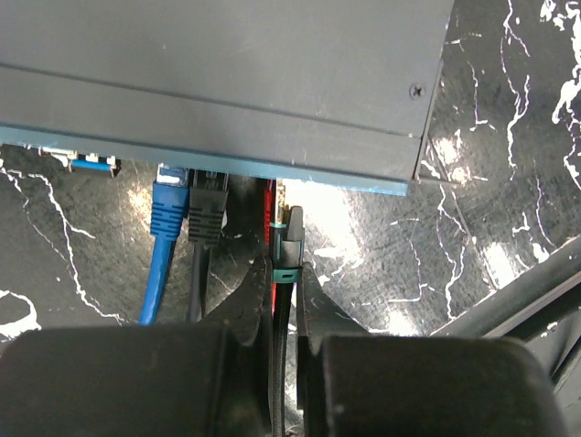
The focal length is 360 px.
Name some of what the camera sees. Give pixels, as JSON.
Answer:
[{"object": "black cable", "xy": [207, 205]}, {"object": "blue cable", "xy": [166, 205]}]

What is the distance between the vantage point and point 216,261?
0.540ft

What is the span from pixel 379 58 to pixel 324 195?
0.068 meters

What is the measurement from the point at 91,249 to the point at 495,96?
0.199m

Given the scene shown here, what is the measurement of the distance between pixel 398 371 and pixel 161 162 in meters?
0.097

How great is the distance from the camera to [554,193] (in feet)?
0.621

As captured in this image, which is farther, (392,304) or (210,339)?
(392,304)

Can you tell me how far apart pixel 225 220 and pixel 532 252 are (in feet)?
0.556

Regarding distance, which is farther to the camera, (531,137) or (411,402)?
(531,137)

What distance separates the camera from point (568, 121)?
0.180 metres

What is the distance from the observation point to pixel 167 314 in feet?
0.547

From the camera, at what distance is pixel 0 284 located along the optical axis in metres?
0.150

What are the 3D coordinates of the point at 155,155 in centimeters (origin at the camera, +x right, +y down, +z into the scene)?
(-4.1, -1.9, 10.8)

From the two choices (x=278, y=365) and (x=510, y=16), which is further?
(x=510, y=16)

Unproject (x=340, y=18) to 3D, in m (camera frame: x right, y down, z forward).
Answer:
(0.015, -0.061, 0.108)

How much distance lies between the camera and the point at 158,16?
9.9cm

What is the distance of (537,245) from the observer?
19.6cm

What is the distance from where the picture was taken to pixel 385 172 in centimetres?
12.3
